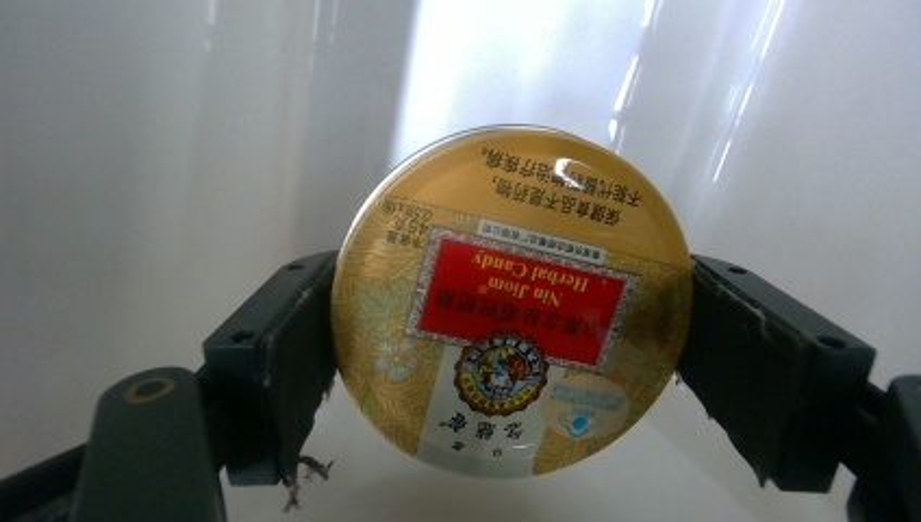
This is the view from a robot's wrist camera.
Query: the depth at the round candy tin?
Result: Approximately 7.9 cm.
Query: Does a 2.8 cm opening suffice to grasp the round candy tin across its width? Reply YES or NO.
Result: NO.
